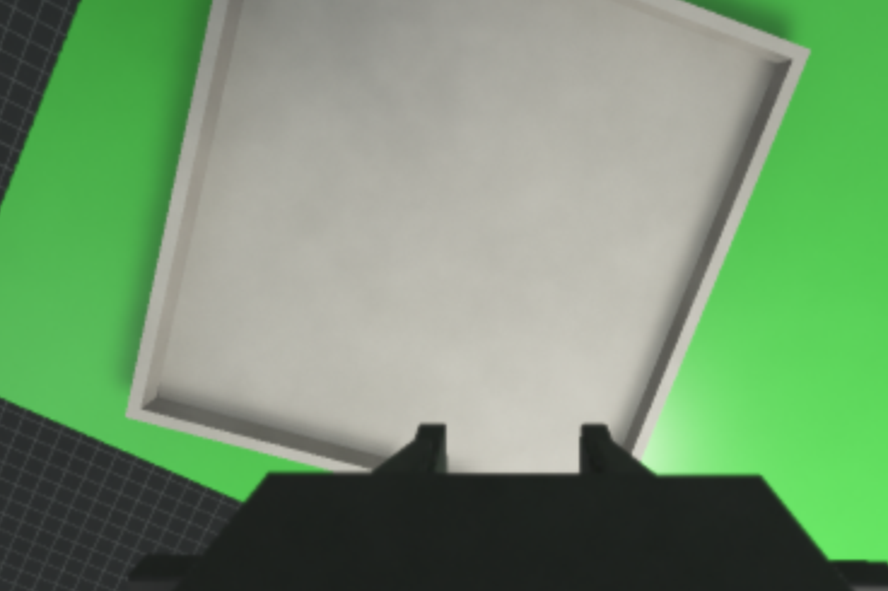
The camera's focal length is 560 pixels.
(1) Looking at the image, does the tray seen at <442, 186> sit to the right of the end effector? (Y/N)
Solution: N
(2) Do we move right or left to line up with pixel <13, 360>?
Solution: Left
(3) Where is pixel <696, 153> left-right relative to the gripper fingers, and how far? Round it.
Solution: Right 8 cm
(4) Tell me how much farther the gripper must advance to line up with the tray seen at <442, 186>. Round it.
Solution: About 11 cm
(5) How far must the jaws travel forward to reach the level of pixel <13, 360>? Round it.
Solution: About 11 cm
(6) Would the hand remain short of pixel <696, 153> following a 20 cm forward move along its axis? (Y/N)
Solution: N
